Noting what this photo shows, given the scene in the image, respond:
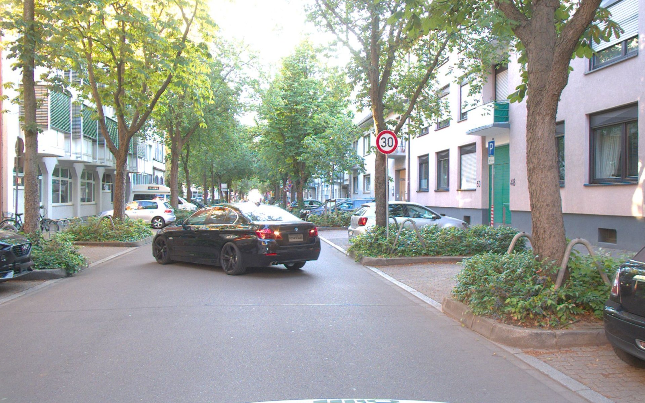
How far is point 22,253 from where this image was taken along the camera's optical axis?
9.75m

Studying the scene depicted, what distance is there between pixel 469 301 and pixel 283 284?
386 centimetres

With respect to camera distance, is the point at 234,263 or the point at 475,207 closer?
the point at 234,263

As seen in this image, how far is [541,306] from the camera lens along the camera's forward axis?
602 centimetres

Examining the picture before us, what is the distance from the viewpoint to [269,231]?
10739 mm

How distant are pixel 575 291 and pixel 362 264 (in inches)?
292

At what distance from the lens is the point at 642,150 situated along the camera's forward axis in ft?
43.1

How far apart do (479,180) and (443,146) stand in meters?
4.75

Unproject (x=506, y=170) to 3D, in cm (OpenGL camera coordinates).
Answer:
(691, 101, -2096)

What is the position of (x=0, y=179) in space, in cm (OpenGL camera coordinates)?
(-1386, 77, -2297)

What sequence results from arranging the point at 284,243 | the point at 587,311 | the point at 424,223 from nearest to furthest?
the point at 587,311
the point at 284,243
the point at 424,223

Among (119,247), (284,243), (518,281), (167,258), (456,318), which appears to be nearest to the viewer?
(518,281)

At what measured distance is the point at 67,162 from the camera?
30.6m

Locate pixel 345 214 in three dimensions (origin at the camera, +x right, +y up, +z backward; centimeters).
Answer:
(90, -80, -2792)

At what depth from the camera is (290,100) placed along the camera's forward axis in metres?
37.5

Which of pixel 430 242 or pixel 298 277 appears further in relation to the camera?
pixel 430 242

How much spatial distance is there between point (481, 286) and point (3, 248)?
25.0 feet

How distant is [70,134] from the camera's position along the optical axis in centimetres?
2913

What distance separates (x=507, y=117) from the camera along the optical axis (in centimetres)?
1996

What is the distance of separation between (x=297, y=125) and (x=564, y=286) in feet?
111

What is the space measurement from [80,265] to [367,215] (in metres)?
8.22

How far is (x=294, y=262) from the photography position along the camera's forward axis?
36.4 ft

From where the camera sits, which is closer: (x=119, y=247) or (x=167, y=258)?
(x=167, y=258)
